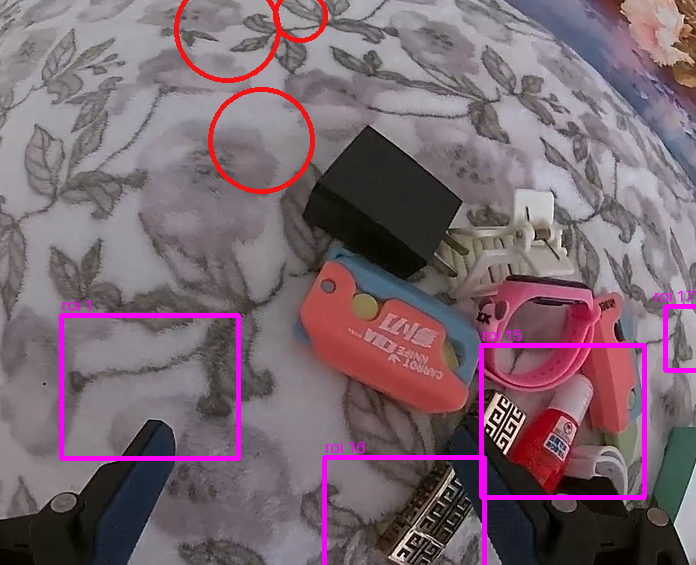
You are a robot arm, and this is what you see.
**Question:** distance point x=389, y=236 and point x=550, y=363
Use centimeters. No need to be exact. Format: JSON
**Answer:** {"answer_cm": 10}

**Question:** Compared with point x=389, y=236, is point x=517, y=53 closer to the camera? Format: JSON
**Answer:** {"answer": false}

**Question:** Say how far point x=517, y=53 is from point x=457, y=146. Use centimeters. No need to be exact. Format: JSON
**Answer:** {"answer_cm": 15}

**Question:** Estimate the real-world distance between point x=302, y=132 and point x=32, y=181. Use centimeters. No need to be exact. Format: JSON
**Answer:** {"answer_cm": 14}

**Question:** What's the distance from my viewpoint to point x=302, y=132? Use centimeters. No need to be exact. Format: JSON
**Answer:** {"answer_cm": 17}

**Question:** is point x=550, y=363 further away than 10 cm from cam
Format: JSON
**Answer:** {"answer": true}

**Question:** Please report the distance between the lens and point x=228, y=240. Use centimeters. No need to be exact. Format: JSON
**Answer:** {"answer_cm": 15}

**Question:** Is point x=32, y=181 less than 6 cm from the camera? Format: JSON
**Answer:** {"answer": false}

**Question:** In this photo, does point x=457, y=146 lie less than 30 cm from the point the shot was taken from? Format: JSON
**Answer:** {"answer": true}

